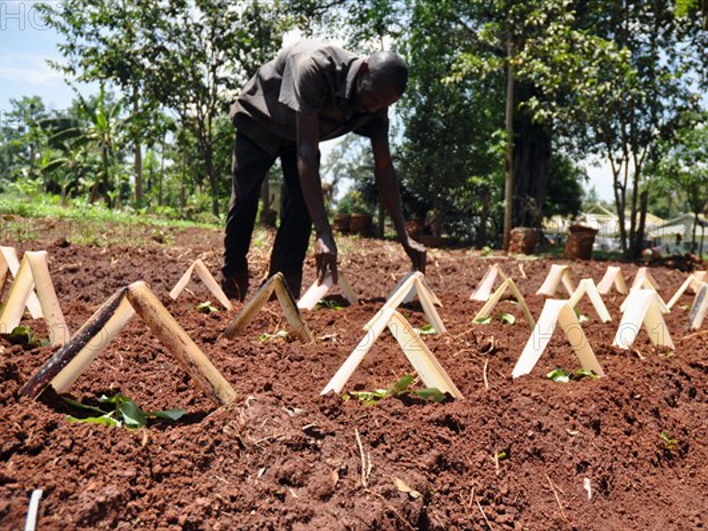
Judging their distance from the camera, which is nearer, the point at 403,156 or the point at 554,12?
the point at 554,12

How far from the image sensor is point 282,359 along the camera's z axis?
7.85 ft

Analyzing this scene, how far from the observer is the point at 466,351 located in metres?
2.72

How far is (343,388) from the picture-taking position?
2.17 meters

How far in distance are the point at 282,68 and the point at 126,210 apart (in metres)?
11.9

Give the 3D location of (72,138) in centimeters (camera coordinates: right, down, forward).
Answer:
(-1011, -458, 2311)

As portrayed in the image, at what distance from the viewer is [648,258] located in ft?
42.1

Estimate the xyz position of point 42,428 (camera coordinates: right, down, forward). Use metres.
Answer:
(-0.74, 0.39, 1.52)

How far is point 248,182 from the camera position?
3.80m

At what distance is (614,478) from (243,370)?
1.27 metres

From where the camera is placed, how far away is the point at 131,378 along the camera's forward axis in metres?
2.06

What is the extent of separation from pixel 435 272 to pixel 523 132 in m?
10.1

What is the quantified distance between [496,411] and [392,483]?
0.57m

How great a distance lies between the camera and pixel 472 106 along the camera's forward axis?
54.6 ft

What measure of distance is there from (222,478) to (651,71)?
465 inches

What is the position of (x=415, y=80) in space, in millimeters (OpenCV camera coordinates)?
(1616, -4854, 16633)

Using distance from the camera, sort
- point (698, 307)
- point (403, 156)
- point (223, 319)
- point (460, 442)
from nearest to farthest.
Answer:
point (460, 442), point (223, 319), point (698, 307), point (403, 156)

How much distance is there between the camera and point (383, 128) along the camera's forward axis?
371 centimetres

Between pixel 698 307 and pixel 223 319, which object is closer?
pixel 223 319

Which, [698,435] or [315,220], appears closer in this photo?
[698,435]

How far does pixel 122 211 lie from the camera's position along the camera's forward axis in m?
14.0

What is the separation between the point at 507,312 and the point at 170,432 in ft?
8.95

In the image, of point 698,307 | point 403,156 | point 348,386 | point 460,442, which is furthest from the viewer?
point 403,156
